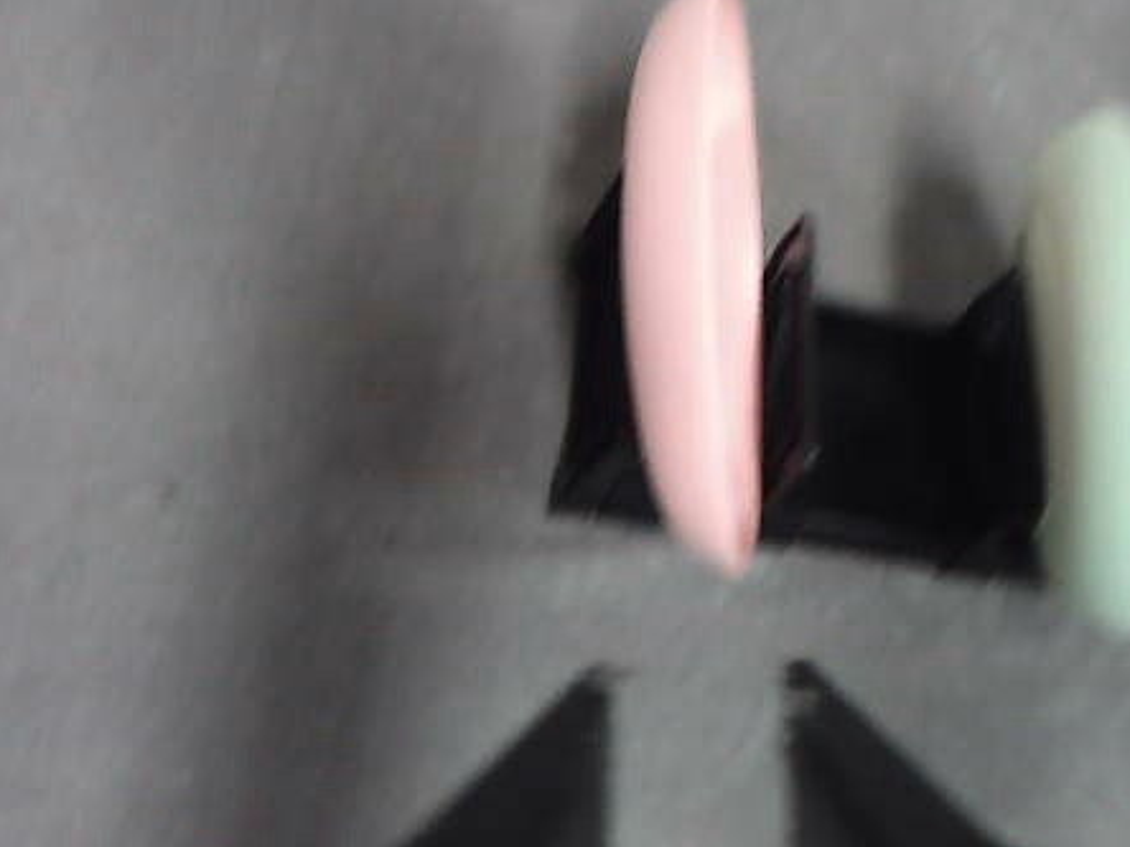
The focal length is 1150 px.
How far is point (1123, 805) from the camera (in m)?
0.484
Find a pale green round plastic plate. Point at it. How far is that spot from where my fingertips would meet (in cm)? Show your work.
Where the fingertips would meet: at (710, 701), depth ≈ 12.3 cm
Pale green round plastic plate: at (1098, 245), depth ≈ 37.2 cm
Ahead = object depth − fingertip depth = 37.2 − 12.3 = 24.9 cm
Right of the fingertips ≈ 12.6 cm
Down from the fingertips ≈ -8.7 cm
Total distance = √(ahead² + right² + down²) = √(24.9² + 12.6² + (-8.7)²) = 29.2 cm
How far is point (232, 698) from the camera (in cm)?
37.1
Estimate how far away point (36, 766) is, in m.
0.344
